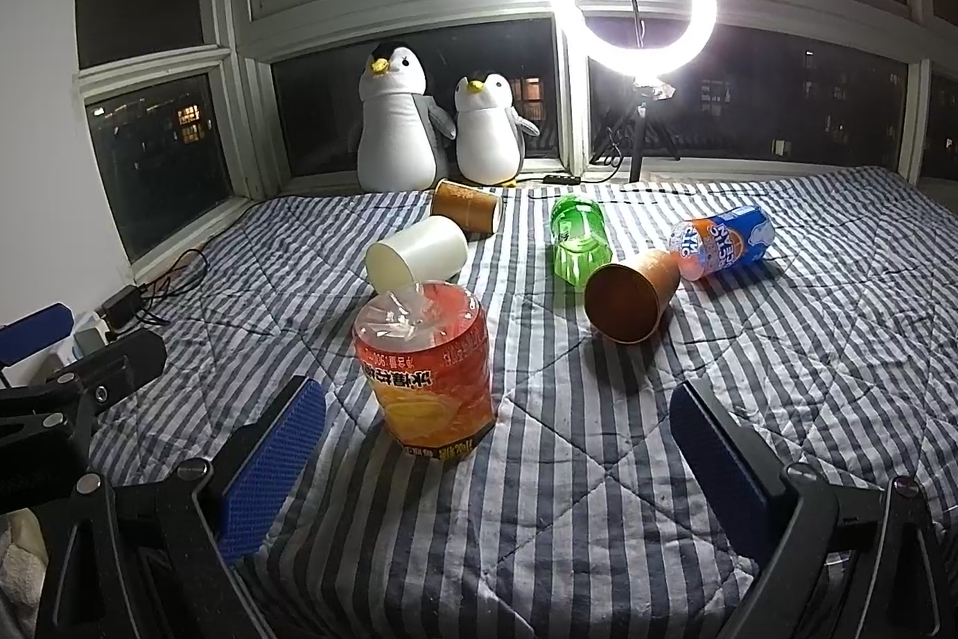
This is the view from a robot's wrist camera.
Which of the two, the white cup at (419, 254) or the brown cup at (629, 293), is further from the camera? the white cup
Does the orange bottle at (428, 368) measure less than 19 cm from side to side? yes
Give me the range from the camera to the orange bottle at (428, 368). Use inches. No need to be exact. 9 in
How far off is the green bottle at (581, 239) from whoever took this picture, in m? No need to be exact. 0.43 m
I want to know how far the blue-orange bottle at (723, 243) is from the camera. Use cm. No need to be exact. 41 cm
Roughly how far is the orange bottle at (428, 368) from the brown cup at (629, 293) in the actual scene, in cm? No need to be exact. 21 cm
